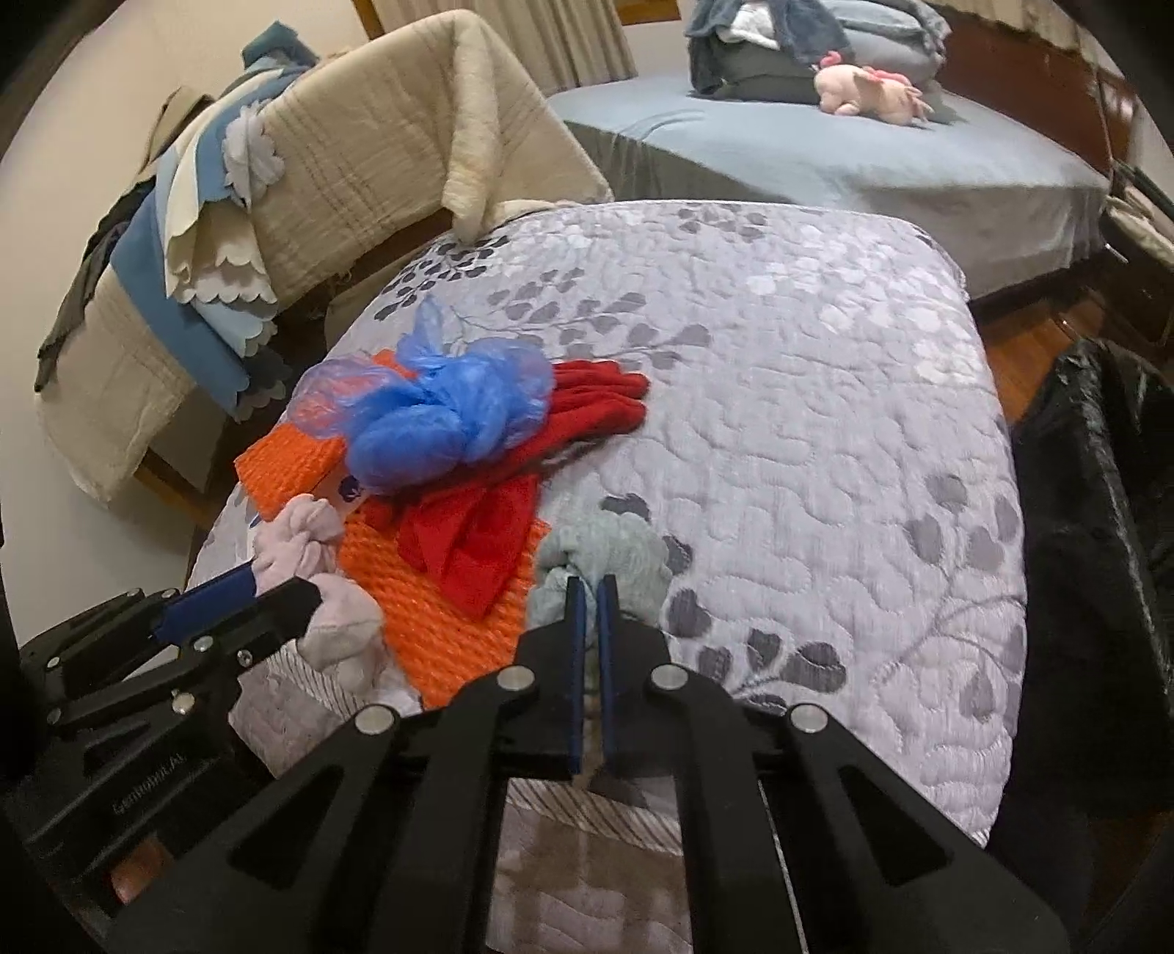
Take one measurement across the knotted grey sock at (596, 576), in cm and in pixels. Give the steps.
Actual size ≈ 4.2 cm
Endpoints: (535, 565), (668, 589)
Size in pixels = √((668 − 535)² + (589 − 565)²) = 135 px
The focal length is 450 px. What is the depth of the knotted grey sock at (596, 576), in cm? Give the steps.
Distance = focal length × actual size / size in pixels = 450 × 4.2 / 135 = 14.0 cm
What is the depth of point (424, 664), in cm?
18.0
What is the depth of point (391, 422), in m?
0.181
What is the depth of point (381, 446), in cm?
18.1
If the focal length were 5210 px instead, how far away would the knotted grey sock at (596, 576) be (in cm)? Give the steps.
Distance = focal length × actual size / size in pixels = 5210 × 4.2 / 135 = 162.1 cm
